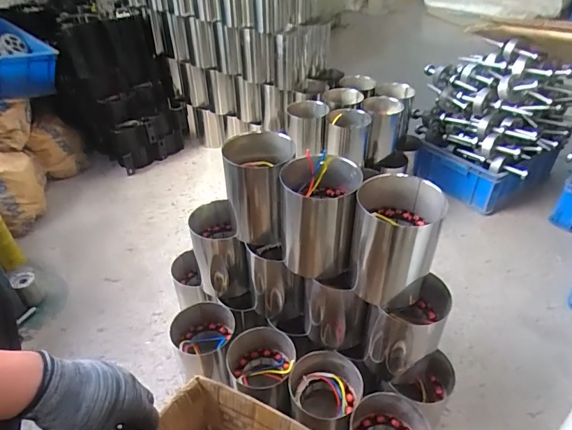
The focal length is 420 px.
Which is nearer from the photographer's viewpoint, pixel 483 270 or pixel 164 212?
pixel 483 270

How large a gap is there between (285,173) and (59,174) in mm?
1062

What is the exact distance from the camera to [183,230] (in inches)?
48.23

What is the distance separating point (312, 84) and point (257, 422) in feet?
3.09

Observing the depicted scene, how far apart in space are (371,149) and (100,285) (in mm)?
831

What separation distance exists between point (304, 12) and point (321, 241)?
0.89 metres

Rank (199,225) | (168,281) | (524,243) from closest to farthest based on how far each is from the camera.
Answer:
1. (199,225)
2. (168,281)
3. (524,243)

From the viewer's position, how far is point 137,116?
1437 millimetres

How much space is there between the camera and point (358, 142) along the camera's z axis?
1.14 metres

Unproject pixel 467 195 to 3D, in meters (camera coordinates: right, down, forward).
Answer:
(0.562, -0.060, 1.303)

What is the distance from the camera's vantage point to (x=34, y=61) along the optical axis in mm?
1246

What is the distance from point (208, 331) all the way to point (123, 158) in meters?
0.87

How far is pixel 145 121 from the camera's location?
4.754ft

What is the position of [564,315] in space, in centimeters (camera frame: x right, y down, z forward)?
(65.7, 23.6, 99.1)

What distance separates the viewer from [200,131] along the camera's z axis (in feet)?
5.21

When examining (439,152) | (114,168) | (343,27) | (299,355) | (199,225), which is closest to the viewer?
(299,355)

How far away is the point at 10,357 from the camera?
400mm

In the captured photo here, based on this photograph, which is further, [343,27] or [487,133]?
[343,27]

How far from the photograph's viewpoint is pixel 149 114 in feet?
4.77

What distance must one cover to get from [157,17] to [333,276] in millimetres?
1083

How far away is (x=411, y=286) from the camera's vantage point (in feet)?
2.16

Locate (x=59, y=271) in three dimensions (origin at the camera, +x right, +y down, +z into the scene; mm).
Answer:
(-602, 151, 1117)
